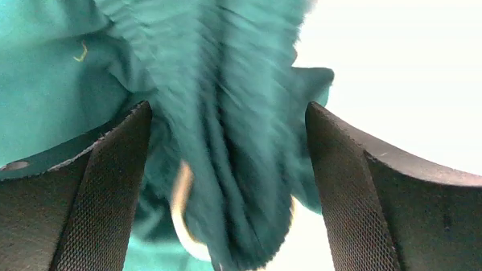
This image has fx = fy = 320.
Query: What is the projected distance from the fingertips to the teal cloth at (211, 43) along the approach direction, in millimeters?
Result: 19
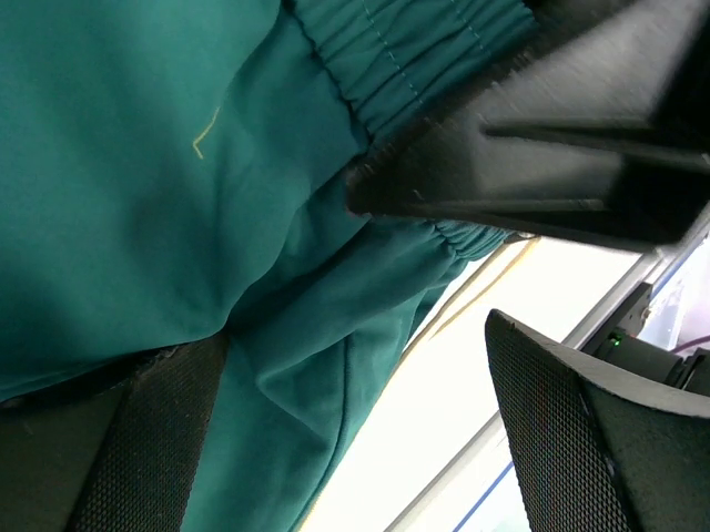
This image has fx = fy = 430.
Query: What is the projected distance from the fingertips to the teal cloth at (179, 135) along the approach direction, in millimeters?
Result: 20
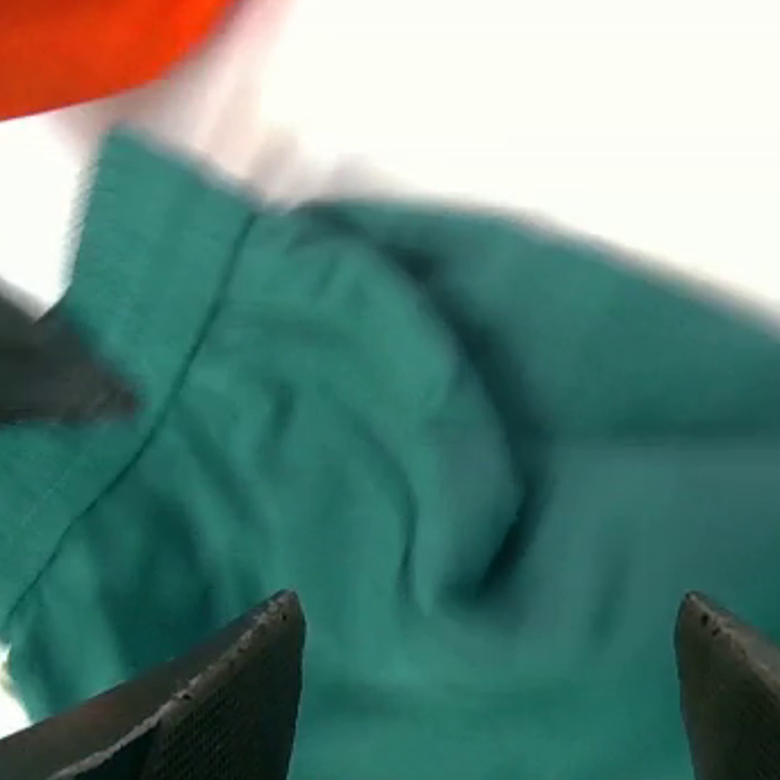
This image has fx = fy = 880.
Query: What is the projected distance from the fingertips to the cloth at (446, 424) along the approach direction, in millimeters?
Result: 120
